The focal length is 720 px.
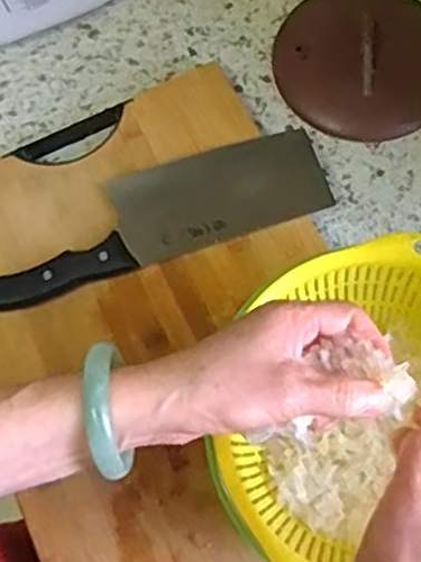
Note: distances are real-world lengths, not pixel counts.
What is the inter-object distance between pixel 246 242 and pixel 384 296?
12.5 cm

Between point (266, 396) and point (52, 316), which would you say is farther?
point (52, 316)

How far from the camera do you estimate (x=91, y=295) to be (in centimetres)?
59.6

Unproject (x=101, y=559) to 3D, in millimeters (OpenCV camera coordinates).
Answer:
(-74, 192, 541)

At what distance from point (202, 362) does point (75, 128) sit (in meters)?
0.354

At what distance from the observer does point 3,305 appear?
58.5 centimetres

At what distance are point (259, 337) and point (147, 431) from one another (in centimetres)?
7.1

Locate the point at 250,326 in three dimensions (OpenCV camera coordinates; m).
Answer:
(0.022, 0.023, 0.382)

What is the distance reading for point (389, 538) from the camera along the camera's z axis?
35.0 centimetres

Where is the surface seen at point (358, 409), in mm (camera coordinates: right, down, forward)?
(78, 66, 381)

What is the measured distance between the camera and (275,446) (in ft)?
1.697

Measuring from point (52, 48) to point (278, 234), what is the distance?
0.968ft

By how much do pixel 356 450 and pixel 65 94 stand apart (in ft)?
1.349

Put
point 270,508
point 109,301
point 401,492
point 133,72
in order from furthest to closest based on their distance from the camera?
point 133,72, point 109,301, point 270,508, point 401,492

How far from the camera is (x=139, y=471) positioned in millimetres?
554

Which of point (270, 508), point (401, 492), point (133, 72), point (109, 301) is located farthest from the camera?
point (133, 72)

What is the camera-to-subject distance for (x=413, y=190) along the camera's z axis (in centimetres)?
61.9

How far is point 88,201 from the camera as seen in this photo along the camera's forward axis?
622 millimetres

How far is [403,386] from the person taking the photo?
0.389 metres

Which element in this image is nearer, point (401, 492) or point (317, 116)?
point (401, 492)

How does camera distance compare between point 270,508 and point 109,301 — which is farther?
point 109,301

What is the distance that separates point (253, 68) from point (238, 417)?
15.95 inches

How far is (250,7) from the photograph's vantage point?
68.9 centimetres
